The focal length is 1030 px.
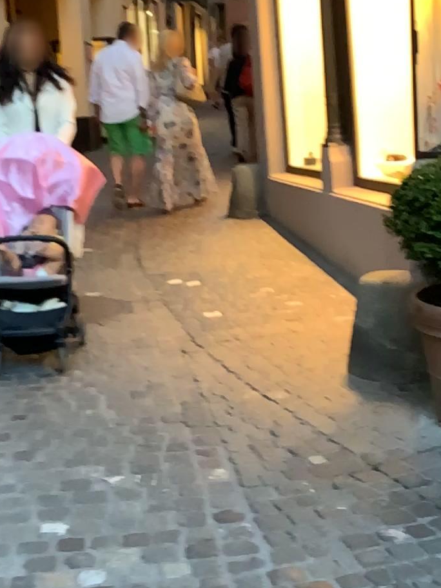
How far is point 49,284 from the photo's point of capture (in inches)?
191

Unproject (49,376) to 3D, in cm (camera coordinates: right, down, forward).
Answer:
(-78, 38, 474)

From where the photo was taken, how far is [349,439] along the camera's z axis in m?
3.82

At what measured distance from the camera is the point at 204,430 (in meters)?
4.00

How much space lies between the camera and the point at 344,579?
2.78 m

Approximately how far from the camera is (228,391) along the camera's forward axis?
4452mm

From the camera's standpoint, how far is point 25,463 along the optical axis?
369 centimetres

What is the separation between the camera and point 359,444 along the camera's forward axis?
12.4 feet

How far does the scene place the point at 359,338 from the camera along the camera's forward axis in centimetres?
465

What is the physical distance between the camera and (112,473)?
3583 mm
